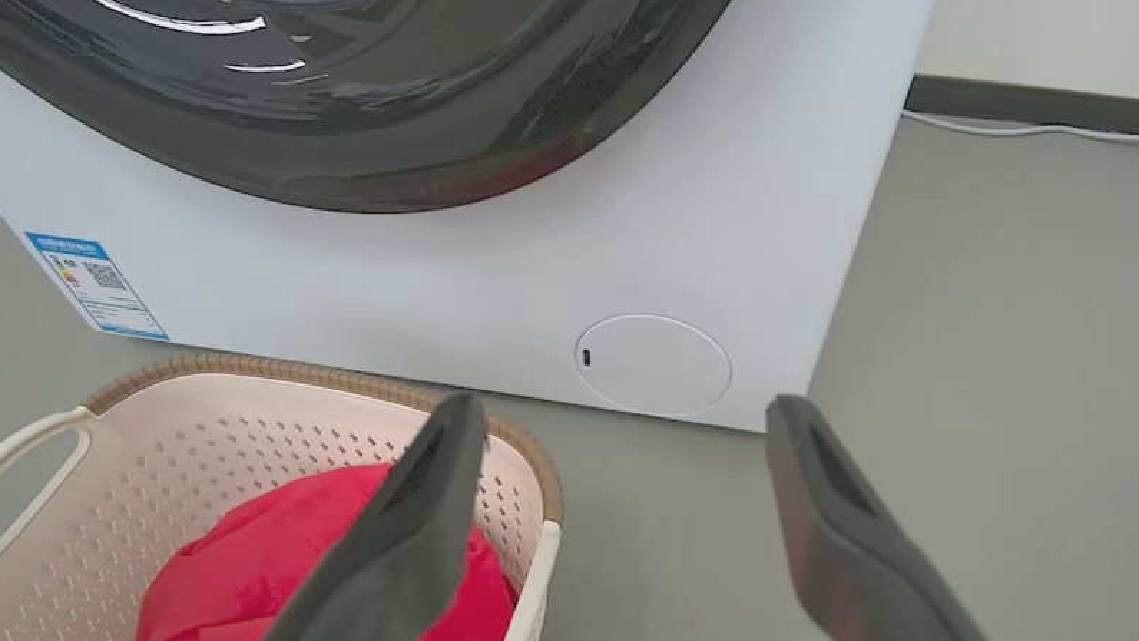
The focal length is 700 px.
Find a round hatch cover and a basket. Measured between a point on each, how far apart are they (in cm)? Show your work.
Round hatch cover: pixel (652, 364), depth: about 54.0 cm
Basket: pixel (70, 585), depth: about 40.4 cm
Gap across the image: about 37.3 cm
Depth gap = 54.0 - 40.4 = 13.6 cm
Straight-line distance = sqrt(gap across the image^2 + depth gap^2) = sqrt(37.3^2 + 13.6^2) = 39.7 cm
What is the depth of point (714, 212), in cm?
42.1
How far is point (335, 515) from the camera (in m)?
0.431
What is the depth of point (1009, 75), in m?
0.961
